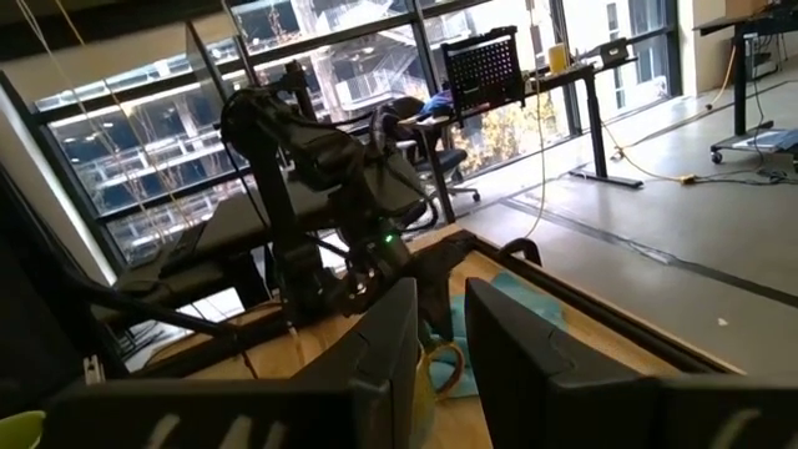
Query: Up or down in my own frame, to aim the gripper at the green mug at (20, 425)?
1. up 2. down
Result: 2
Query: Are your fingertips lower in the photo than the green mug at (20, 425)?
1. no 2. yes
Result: 1
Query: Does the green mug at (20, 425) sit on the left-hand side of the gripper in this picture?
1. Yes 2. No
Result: 1
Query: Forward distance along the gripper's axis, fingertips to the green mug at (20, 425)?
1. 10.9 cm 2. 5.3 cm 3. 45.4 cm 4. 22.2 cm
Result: 1
